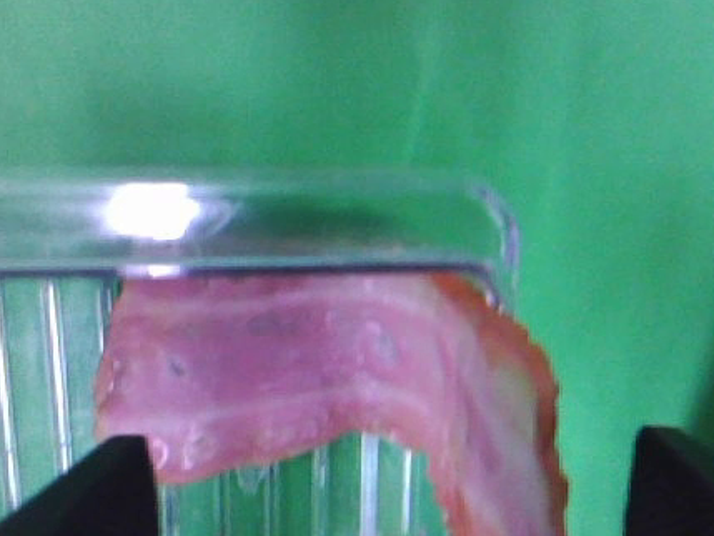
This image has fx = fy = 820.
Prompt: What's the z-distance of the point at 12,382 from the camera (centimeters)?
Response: 17.5

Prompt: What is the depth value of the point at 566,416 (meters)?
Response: 0.193

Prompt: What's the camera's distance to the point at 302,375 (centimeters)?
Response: 17.5

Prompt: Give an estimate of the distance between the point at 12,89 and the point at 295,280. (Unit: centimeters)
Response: 6.5

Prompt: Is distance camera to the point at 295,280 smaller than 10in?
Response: Yes

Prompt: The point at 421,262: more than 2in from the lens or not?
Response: Yes

